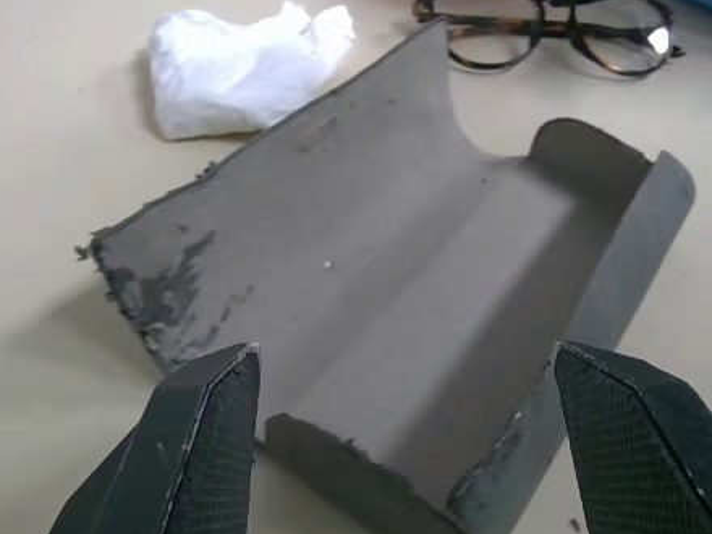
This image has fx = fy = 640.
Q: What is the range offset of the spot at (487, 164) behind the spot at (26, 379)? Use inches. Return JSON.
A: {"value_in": 3.2}
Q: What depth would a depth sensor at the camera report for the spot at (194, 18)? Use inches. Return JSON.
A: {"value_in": 10.6}
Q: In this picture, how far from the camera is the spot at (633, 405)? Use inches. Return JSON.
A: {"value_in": 3.0}
